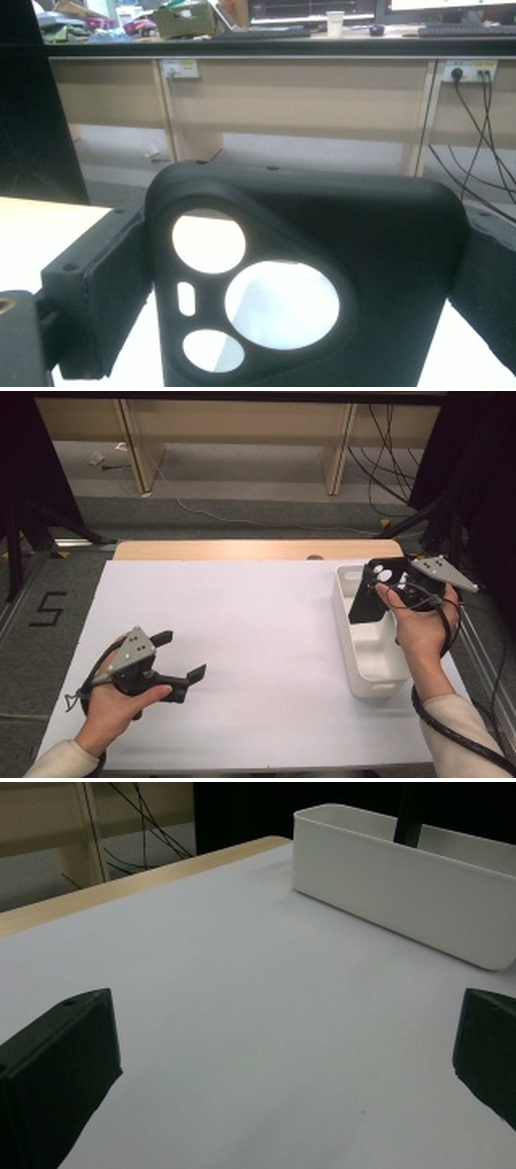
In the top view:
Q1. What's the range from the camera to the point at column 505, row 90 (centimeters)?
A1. 128 centimetres.

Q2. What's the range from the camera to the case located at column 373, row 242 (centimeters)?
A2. 8 centimetres.

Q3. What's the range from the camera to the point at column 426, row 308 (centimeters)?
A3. 9 centimetres.

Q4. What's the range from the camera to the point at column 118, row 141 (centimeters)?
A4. 252 centimetres.

